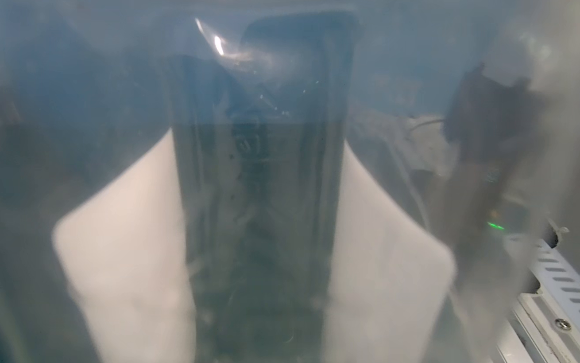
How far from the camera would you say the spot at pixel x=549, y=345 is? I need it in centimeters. ~25.2 cm
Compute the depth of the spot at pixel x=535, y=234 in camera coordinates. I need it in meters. ~0.336 m
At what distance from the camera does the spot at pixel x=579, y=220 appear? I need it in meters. ~0.376 m
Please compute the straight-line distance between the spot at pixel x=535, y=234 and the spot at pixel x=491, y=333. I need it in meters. ~0.139 m
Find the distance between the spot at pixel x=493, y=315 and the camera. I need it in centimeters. ~26.3 cm
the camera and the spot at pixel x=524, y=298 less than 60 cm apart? Yep
